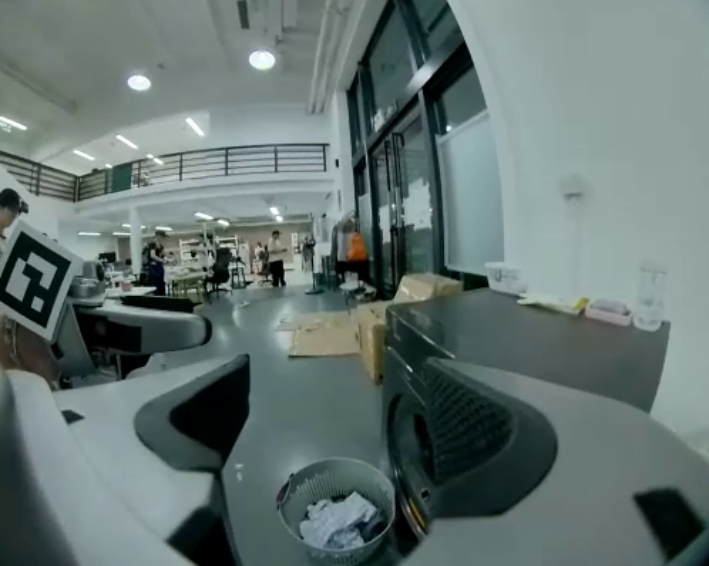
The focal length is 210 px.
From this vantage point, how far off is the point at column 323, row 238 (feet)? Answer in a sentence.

From the viewpoint of this photo, the point at column 323, row 238 is 17.7 feet away.

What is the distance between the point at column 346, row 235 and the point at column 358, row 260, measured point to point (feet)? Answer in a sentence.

Going straight from the point at column 346, row 235 to the point at column 358, row 260 covers 2.4 feet.

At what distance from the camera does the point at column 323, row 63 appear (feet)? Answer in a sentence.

Measured from the camera, the point at column 323, row 63 is 9.8 feet away.

